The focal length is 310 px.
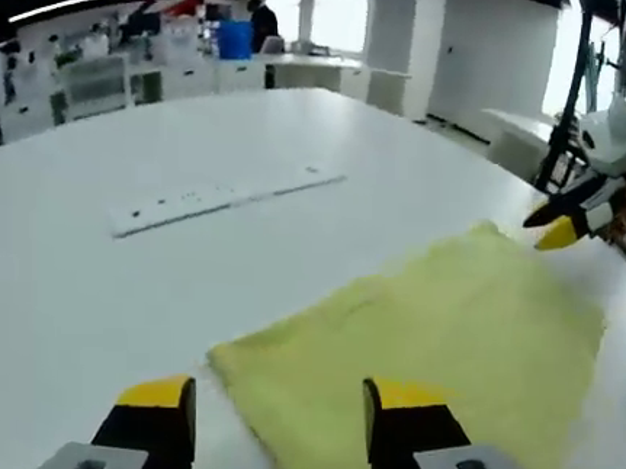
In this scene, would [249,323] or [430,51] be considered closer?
[249,323]

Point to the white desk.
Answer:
(19,286)

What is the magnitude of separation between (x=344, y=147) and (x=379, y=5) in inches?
178.49

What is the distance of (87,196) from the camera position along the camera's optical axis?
0.31m

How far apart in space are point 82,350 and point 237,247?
0.528 feet

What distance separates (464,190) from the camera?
458mm

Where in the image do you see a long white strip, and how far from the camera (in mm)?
(222, 201), 333 mm

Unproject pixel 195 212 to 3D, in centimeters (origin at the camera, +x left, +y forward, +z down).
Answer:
(12.3, 30.8, -2.4)

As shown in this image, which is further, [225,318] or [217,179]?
[217,179]

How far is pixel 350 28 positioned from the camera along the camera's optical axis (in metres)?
4.71

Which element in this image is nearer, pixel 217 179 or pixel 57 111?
pixel 217 179

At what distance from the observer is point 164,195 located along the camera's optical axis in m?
0.33

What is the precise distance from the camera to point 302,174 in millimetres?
409

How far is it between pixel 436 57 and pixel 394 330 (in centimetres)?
491.1

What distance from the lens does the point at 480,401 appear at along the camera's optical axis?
16.7 cm

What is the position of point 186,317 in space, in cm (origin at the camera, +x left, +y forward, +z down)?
(9.0, 20.2, 5.9)

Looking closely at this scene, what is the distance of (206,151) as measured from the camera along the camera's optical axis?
44.4 cm

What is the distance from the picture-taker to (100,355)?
0.525ft

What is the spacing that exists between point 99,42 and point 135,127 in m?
5.55
